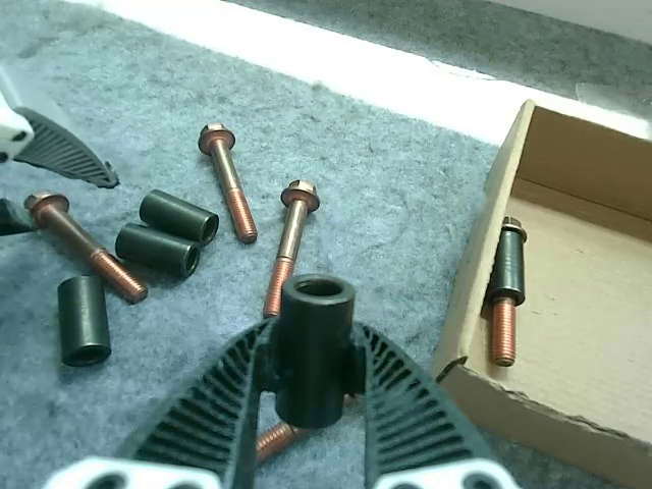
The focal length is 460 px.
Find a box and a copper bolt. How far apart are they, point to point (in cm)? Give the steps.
Box: pixel (574, 397), depth ≈ 20.0 cm
Copper bolt: pixel (216, 138), depth ≈ 25.5 cm
Difference in the image plane ≈ 21.1 cm
Depth difference = 25.5 − 20.0 = 5.5 cm
Total distance = √(difference in the image plane² + depth difference²) = √(21.1² + 5.5²) = 21.8 cm
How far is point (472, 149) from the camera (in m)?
0.287
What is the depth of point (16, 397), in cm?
18.1
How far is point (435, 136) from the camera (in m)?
0.291
